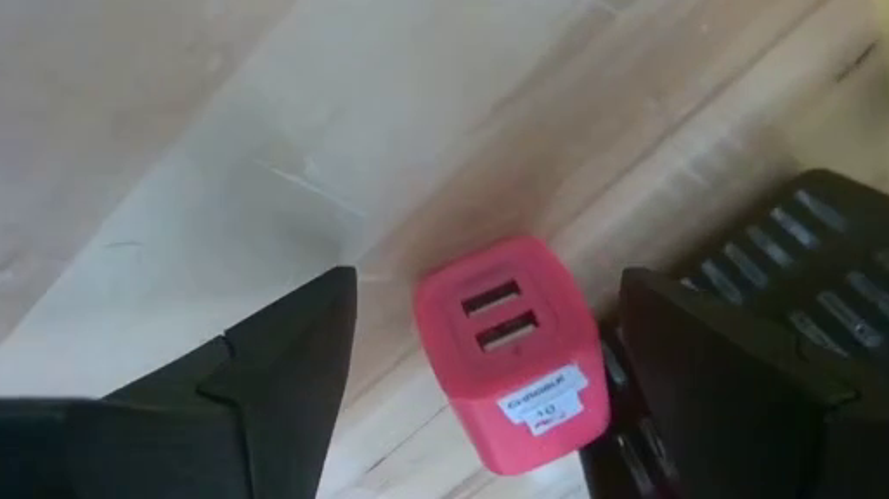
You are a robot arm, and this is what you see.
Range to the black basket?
12.2 centimetres
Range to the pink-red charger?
11.0 centimetres
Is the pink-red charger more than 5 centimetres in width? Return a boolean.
False
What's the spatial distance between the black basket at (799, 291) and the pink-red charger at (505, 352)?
6.8 centimetres
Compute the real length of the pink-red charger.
4.7 centimetres
